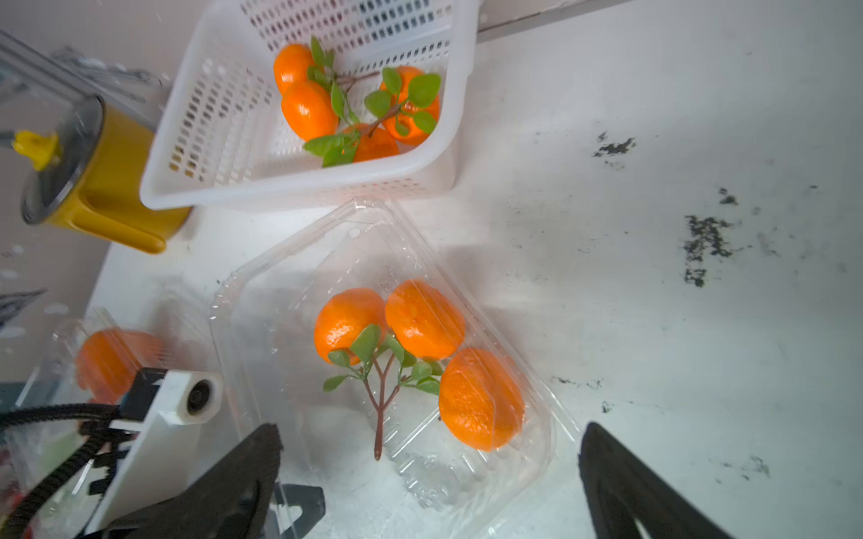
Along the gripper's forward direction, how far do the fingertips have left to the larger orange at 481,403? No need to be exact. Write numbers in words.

Seven centimetres.

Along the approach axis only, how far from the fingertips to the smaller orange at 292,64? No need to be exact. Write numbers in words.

Thirty-three centimetres.

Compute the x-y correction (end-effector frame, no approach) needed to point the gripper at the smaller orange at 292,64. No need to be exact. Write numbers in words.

Sixteen centimetres to the left and thirteen centimetres up.

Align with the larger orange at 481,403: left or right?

Right.

